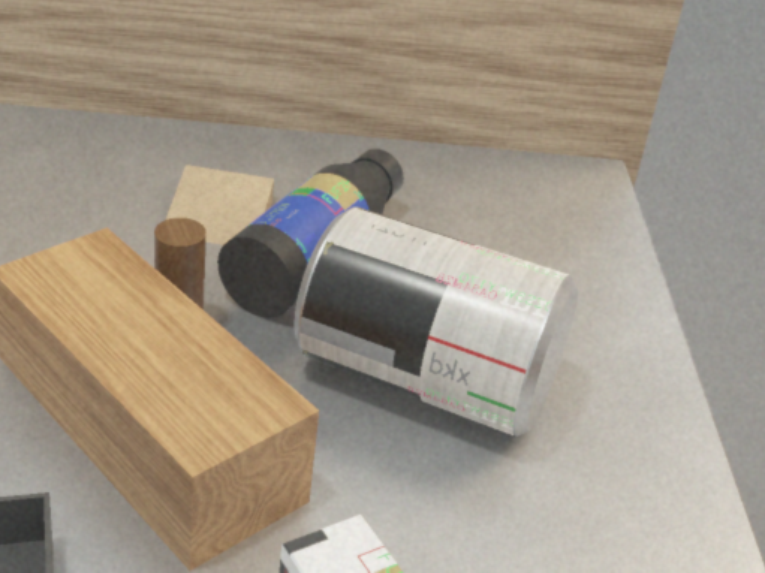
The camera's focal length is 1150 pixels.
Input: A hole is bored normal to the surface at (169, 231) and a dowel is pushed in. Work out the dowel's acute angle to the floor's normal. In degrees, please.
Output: 0 degrees
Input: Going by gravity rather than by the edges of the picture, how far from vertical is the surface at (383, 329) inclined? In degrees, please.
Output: 19 degrees
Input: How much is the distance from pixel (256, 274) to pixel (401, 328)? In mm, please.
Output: 98 mm
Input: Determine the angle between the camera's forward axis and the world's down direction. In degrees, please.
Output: 54 degrees
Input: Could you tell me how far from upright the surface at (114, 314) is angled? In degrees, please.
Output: 90 degrees
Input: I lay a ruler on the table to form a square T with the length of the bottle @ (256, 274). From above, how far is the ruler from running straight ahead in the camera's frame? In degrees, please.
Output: 61 degrees
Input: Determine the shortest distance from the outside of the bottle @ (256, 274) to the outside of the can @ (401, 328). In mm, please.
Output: 12 mm
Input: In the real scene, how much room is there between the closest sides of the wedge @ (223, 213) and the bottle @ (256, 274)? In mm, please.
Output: 16 mm
